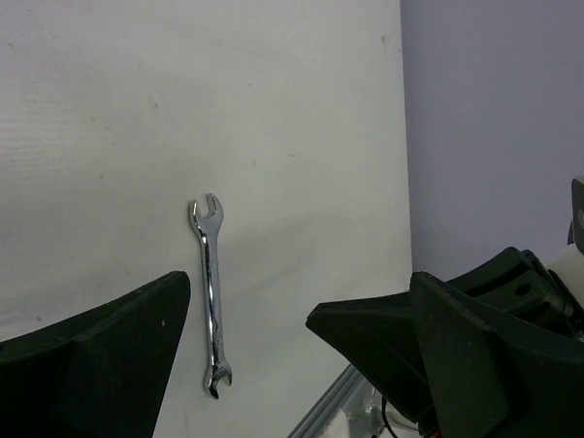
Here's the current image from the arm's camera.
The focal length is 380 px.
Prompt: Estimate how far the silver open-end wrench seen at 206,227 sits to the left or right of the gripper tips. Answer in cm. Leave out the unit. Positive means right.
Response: -7.2

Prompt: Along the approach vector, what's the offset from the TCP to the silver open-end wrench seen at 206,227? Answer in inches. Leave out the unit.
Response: 3.9

